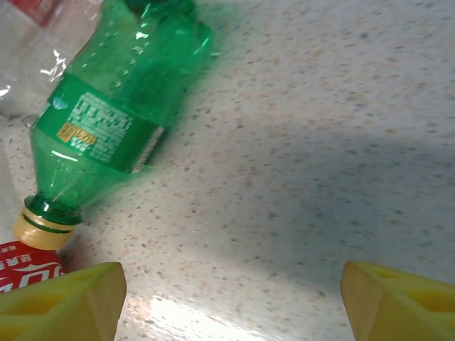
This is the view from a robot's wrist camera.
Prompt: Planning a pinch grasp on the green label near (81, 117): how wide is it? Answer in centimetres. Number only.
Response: 3.1

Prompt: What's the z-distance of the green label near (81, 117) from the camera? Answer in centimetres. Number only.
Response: 13.4

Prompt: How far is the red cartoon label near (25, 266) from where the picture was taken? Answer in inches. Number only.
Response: 6.0

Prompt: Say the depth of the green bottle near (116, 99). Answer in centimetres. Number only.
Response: 13.9

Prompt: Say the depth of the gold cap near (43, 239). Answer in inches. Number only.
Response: 6.1

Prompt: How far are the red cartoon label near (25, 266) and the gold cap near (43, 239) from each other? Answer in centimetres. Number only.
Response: 1.6

